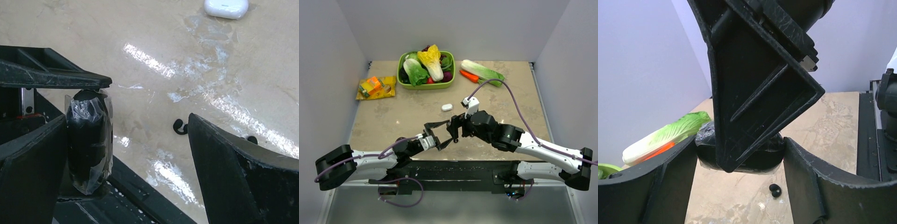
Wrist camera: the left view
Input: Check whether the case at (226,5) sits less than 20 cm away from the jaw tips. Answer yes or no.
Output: no
